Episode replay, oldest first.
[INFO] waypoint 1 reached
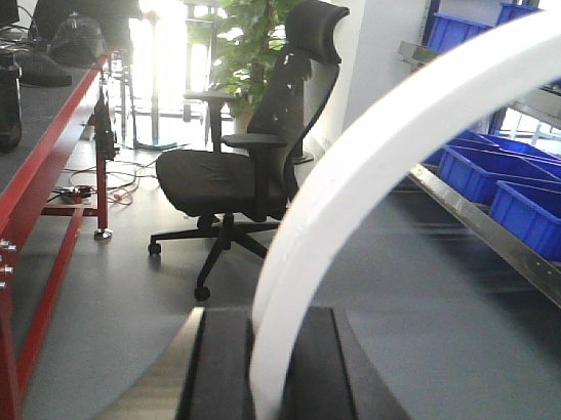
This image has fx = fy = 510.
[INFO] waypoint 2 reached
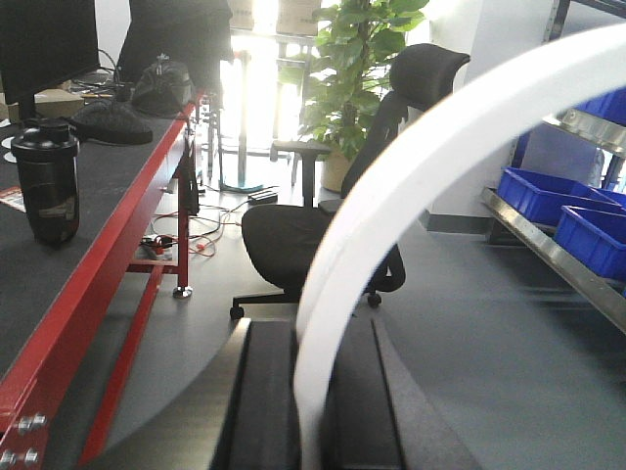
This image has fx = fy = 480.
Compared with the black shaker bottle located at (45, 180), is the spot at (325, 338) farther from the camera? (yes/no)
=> no
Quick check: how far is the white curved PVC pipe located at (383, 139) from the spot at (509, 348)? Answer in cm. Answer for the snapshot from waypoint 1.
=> Straight line: 215.4 centimeters.
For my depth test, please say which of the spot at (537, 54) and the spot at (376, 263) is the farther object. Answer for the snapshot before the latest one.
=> Farther: the spot at (376, 263)
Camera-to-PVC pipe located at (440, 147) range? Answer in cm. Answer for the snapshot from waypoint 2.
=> Approximately 7.7 centimeters.
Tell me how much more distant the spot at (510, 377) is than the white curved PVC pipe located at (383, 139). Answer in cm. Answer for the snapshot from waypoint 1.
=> It's 176.6 centimeters farther away.
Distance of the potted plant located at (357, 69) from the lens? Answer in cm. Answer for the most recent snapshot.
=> 285.0 centimeters or so.
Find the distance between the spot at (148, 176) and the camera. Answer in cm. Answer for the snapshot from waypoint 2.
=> It's about 117.2 centimeters away.
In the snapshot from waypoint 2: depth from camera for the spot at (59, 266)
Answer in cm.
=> The spot at (59, 266) sits about 73.7 centimeters away.
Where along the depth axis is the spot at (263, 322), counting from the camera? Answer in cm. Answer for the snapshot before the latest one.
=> About 8.7 centimeters.
